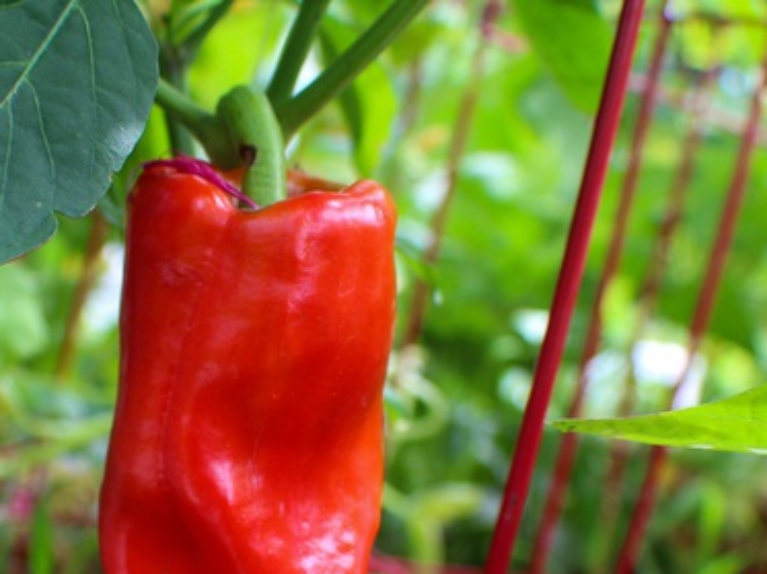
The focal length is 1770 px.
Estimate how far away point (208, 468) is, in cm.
32.5
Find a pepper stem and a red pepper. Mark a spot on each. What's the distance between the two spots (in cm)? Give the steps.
Pepper stem: pixel (256, 142), depth ≈ 32.6 cm
Red pepper: pixel (247, 521), depth ≈ 32.6 cm
Gap in the image plane ≈ 7.0 cm
Depth gap = 32.6 − 32.6 = 0.0 cm
Straight-line distance = √(gap in the image plane² + depth gap²) = √(7.0² + 0.0²) = 7.0 cm
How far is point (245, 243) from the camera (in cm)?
31.7
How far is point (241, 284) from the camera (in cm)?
31.9
